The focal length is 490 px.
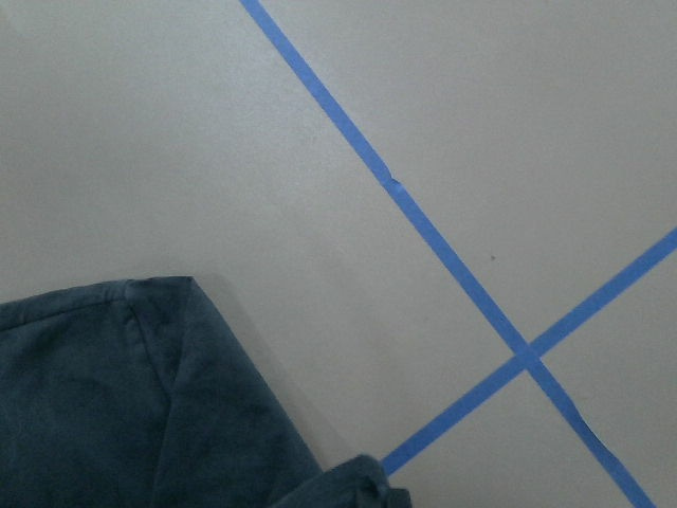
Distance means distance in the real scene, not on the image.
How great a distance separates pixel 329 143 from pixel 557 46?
15.9cm

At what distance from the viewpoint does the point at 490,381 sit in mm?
287

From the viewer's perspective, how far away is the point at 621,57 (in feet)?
1.019

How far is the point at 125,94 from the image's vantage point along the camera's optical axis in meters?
0.323

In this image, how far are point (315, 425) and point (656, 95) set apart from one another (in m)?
0.293

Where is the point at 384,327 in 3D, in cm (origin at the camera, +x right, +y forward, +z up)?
(2.7, 29.4, -4.5)

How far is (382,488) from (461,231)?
0.567ft

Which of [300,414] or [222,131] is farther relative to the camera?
[222,131]

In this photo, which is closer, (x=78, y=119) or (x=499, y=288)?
(x=499, y=288)

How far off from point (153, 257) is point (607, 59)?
313 millimetres

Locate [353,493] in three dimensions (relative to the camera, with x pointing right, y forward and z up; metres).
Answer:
(0.005, 0.172, -0.085)

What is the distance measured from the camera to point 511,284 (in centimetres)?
29.4

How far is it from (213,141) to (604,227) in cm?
24.9

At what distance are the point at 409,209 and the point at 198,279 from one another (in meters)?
0.138

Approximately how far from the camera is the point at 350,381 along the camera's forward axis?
0.953 feet

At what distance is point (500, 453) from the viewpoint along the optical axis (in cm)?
28.2

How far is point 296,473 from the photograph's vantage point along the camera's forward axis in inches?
10.48

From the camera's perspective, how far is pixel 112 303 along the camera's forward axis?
298 millimetres

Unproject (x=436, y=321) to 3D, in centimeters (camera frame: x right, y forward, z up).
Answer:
(5.8, 29.3, -4.1)

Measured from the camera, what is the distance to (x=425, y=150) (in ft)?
1.010
